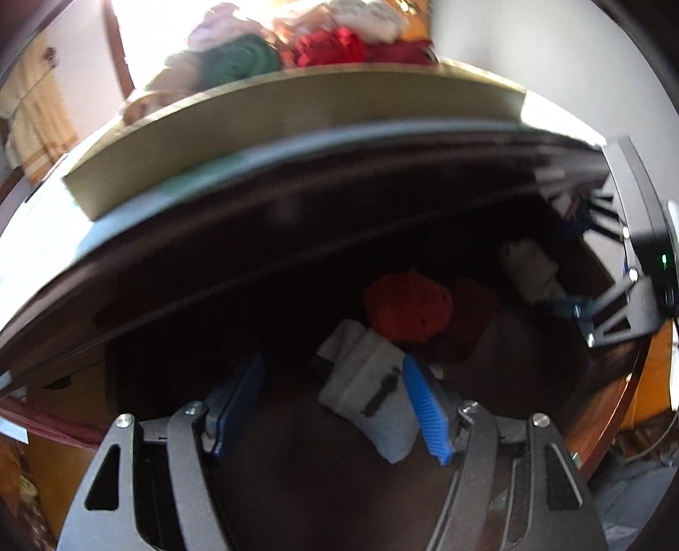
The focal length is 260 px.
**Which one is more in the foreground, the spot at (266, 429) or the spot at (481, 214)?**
The spot at (266, 429)

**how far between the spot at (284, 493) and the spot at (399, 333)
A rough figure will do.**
Approximately 17 cm

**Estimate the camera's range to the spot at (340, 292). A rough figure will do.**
Approximately 27 cm

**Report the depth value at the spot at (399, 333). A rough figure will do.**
Approximately 22 cm

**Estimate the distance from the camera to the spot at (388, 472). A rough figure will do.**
Approximately 17 cm

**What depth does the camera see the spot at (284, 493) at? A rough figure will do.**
Approximately 16 cm

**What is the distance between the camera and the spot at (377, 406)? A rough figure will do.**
Approximately 18 cm

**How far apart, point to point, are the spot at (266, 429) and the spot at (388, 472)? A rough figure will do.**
Approximately 11 cm

